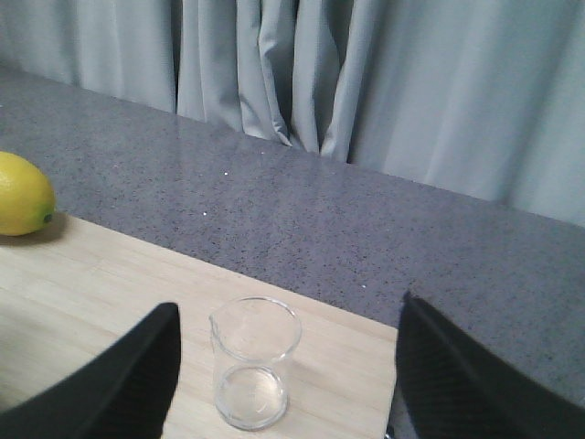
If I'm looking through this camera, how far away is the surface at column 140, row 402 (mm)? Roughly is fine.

84 mm

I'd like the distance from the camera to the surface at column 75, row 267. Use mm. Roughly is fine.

354 mm

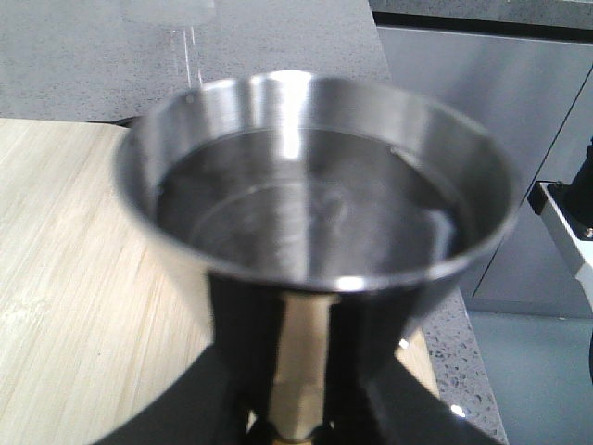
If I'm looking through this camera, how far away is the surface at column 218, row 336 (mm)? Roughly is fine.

72 mm

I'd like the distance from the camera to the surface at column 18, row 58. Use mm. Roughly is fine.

410 mm

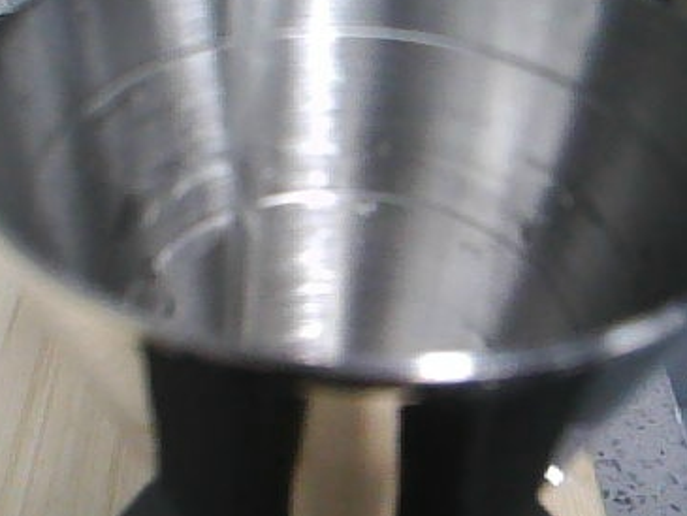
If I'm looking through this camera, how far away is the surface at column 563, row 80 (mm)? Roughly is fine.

98 mm

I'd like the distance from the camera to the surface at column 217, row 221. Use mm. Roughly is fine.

119 mm

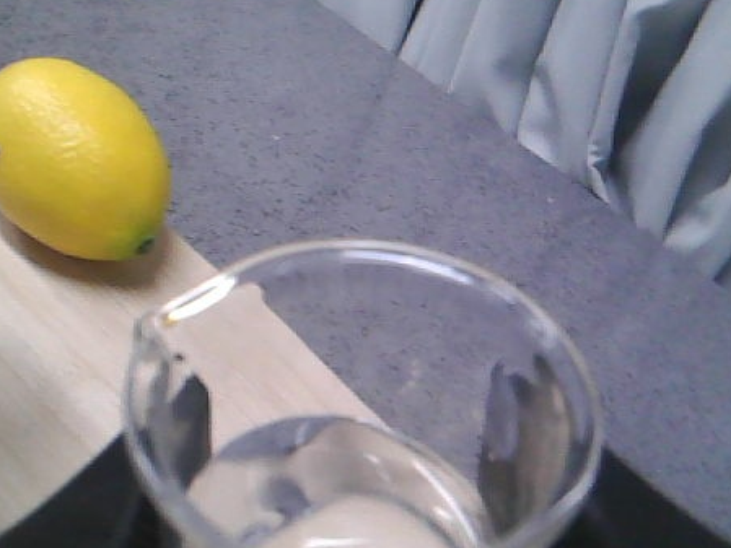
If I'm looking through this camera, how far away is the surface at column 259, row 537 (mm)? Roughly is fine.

111 mm

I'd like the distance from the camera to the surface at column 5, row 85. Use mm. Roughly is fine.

279 mm

